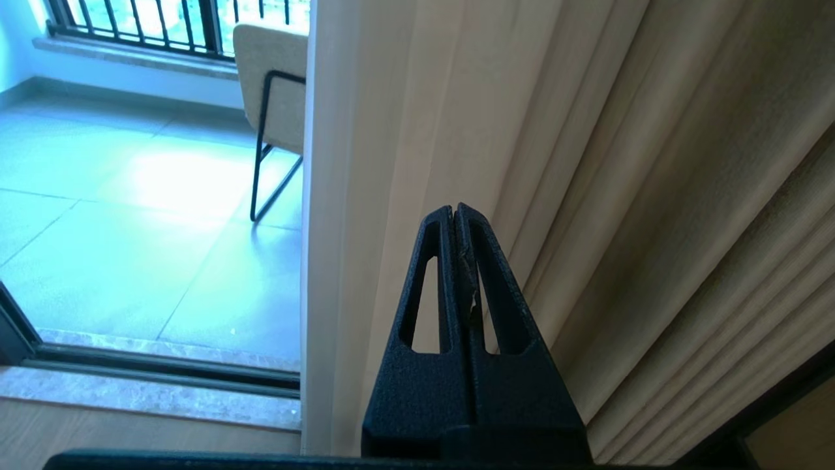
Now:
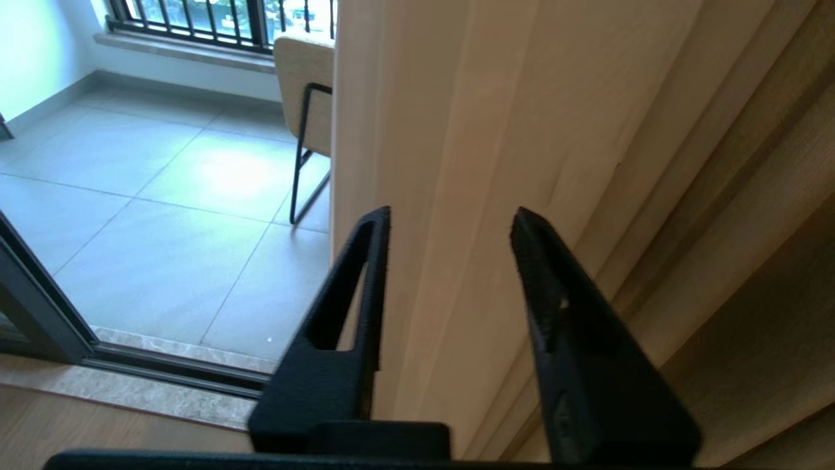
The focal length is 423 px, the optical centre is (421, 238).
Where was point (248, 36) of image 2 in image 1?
[202, 43]
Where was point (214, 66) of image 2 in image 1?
[166, 71]
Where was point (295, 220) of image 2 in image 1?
[255, 217]
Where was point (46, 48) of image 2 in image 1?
out of view
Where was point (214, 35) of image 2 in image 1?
[165, 41]
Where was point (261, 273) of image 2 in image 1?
[222, 268]
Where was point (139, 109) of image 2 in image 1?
[85, 116]
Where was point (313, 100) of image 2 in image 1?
[273, 88]
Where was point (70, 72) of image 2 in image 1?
[5, 78]
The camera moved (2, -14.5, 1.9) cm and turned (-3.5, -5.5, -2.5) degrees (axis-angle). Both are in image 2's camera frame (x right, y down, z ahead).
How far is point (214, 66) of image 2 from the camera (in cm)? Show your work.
In image 1: (166, 71)
Lens distortion: small
With the camera's turn undone = (166, 71) rotated by (3.5, 5.5, 2.5) degrees = (220, 40)
Disparity in y = 40 - 66 = -26 px
Pixels from centre = 40 - 238 = -198 px
Depth = (focal length * move down - pixels from centre * move ahead) / disparity = (423 * (-14.5) - (-198) * 1.9) / (-26) = (-6133.5 - (-376.2)) / (-26) = -5757.3 / (-26) = 221.4 cm
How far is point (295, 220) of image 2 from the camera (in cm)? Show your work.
In image 1: (255, 217)
Lens distortion: small
With the camera's turn undone = (255, 217) rotated by (3.5, 5.5, 2.5) degrees = (301, 186)
Disparity in y = 186 - 220 = -34 px
Pixels from centre = 186 - 238 = -52 px
Depth = (focal length * move down - pixels from centre * move ahead) / disparity = (423 * (-14.5) - (-52) * 1.9) / (-34) = (-6133.5 - (-98.8)) / (-34) = -6034.7 / (-34) = 177.5 cm
